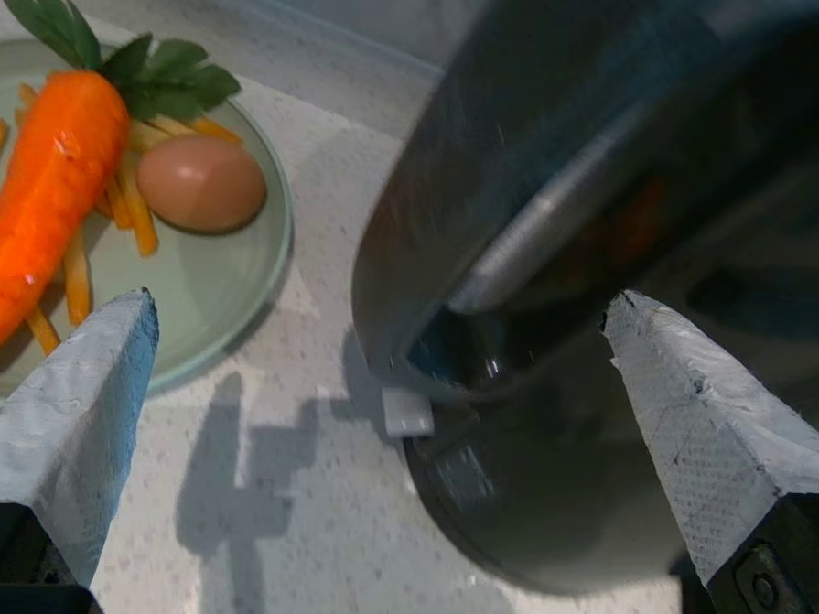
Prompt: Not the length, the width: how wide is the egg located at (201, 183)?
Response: My estimate is 0.059 m.

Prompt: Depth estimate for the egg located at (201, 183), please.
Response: The depth is 0.268 m.

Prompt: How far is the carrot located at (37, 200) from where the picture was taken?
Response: The carrot located at (37, 200) sits about 0.239 m away.

